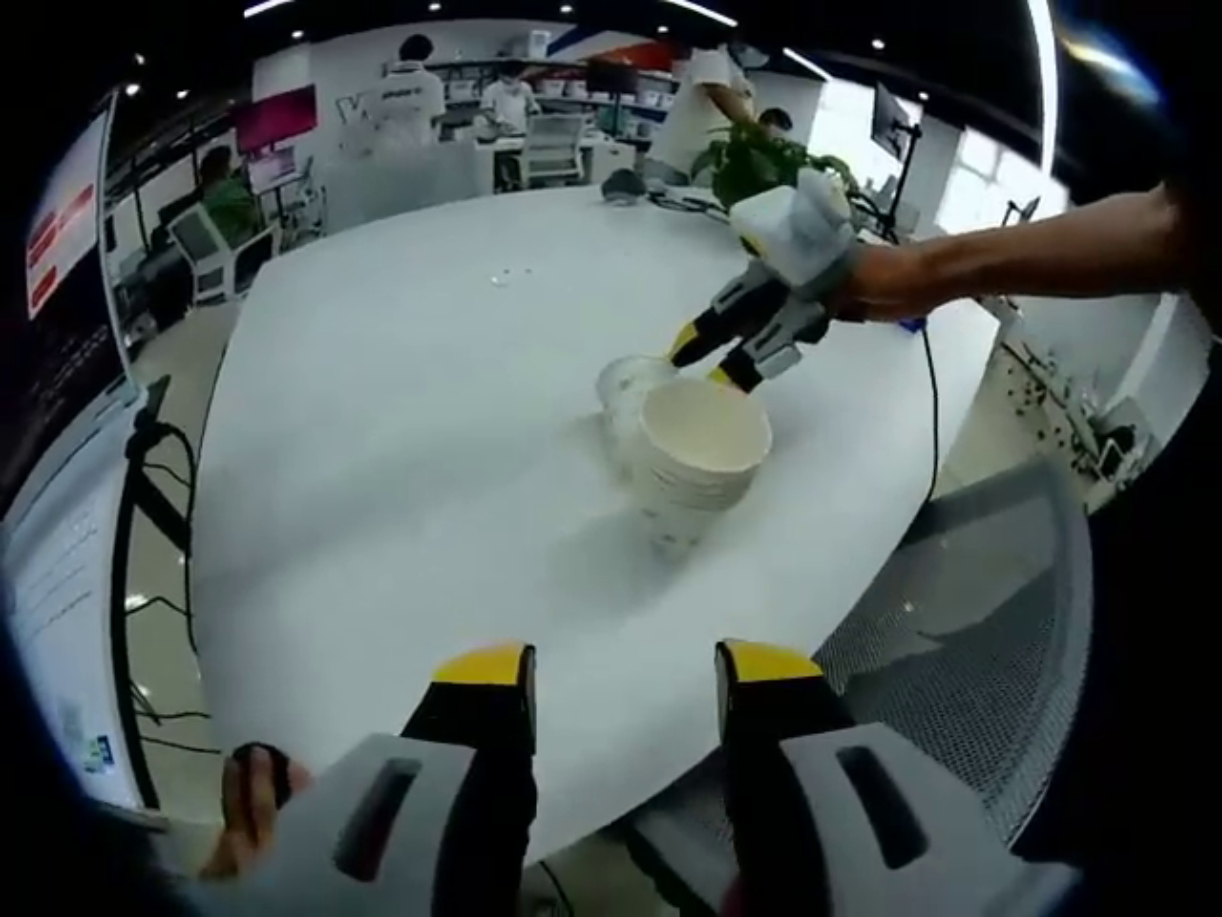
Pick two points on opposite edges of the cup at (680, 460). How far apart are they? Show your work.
Physical size ≈ 6.4 cm
Opposite edges: (637, 436), (742, 495)
Size in pixels = √((742 − 637)² + (495 − 436)²) = 120 px
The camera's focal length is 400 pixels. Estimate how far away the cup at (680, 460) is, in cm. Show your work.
Distance from the camera = focal length × physical size ÷ size in pixels = 400 × 6.4 ÷ 120 = 21.3 cm
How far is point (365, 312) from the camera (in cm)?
46.4
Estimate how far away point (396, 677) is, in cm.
19.9
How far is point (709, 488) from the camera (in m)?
0.200
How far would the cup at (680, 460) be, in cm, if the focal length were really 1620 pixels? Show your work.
Distance from the camera = focal length × physical size ÷ size in pixels = 1620 × 6.4 ÷ 120 = 86.4 cm
